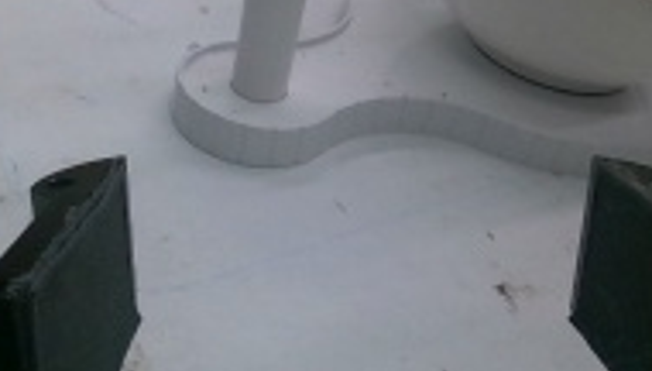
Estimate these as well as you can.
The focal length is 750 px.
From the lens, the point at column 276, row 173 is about 25.4 centimeters away.
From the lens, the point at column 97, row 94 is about 26.6 centimeters away.
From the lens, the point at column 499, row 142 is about 28.9 centimeters away.
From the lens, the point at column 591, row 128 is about 29.8 centimeters away.
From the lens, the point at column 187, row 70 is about 26.7 centimeters away.
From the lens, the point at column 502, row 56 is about 30.7 centimeters away.
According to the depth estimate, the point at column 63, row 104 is 25.7 centimeters from the camera.
